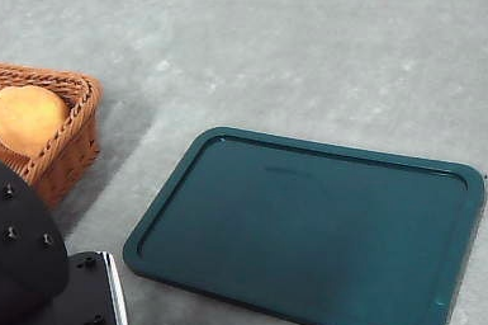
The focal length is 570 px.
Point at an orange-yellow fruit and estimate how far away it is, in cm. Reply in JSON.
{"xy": [23, 116], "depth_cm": 50.3}
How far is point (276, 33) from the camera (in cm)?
61.5
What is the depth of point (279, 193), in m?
0.474
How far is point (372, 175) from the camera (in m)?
0.465
